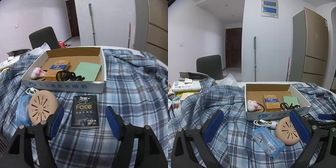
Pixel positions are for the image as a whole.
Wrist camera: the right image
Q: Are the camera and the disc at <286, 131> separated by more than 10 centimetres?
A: Yes.
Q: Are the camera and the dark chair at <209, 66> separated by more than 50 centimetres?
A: Yes.
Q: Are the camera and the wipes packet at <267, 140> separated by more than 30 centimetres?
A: No.
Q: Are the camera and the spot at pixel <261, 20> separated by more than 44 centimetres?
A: Yes.
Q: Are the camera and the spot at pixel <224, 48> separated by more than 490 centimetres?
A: No.
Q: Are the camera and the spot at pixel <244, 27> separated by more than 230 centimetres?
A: No.
